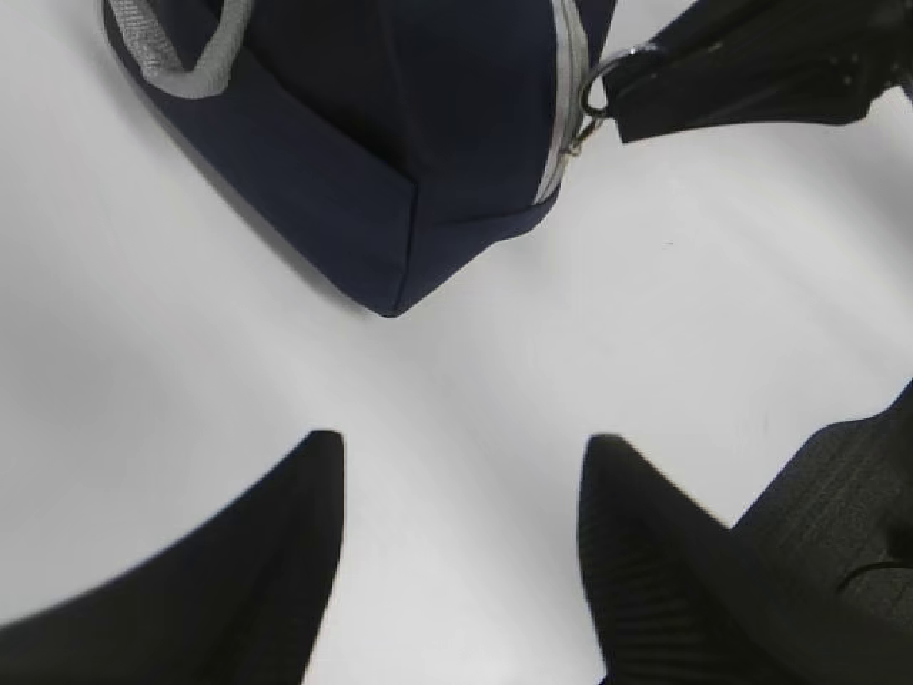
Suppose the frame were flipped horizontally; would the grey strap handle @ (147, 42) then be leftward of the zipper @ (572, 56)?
No
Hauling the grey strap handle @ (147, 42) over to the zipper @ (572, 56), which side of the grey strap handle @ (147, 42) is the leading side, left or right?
Right
